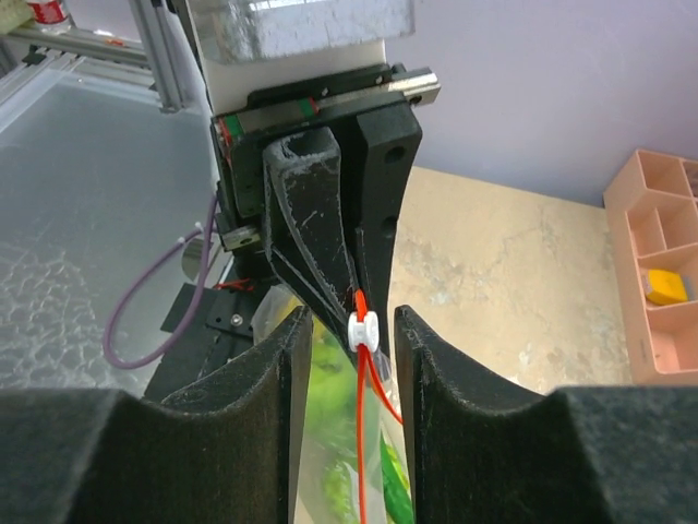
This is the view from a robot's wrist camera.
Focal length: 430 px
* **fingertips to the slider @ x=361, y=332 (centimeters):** 2
